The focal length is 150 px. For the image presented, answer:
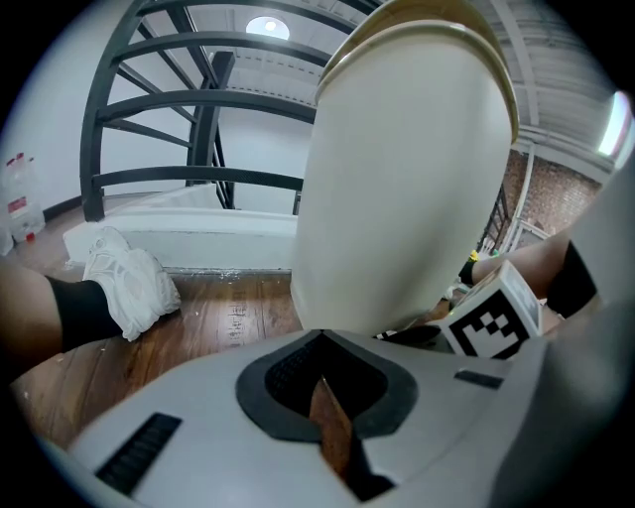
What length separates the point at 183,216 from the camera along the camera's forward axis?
0.312 metres

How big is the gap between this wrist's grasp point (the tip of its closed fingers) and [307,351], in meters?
0.032

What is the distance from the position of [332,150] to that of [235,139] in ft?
9.780

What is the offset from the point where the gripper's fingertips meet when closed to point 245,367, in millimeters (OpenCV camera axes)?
(-42, -1, -54)

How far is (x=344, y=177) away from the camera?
0.135 m

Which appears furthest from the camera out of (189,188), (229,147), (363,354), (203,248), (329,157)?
(229,147)

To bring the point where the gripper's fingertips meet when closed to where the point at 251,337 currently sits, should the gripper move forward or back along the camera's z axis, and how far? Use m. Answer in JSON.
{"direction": "forward", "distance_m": 0.087}

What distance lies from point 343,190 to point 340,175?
1.7 centimetres

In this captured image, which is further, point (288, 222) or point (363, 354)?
point (288, 222)

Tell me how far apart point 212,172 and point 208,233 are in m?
0.137

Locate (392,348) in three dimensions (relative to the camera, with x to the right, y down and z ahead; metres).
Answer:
(0.042, 0.054, 0.073)

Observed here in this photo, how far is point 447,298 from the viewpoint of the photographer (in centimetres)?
38.2

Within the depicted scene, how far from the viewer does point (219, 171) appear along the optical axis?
26.7cm

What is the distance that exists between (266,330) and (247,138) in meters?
3.018

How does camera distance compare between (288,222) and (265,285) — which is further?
(288,222)

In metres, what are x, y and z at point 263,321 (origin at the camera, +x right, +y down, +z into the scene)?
(-0.092, 0.111, 0.228)

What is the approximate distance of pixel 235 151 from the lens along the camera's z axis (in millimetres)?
2069

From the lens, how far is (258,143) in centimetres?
213.2

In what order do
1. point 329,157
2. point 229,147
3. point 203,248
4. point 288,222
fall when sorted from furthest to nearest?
point 229,147
point 288,222
point 203,248
point 329,157

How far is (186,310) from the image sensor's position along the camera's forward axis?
19.5cm

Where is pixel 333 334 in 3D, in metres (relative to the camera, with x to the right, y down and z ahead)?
(0.010, 0.056, 0.096)

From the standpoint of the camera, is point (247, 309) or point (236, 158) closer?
point (247, 309)

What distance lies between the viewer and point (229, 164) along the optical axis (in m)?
2.131

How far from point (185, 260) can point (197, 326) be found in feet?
0.564

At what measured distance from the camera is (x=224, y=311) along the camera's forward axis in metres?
0.223

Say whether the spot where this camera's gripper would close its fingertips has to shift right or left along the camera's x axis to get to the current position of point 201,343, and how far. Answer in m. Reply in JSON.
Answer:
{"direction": "left", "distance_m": 0.173}

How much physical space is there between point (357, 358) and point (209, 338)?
0.218m
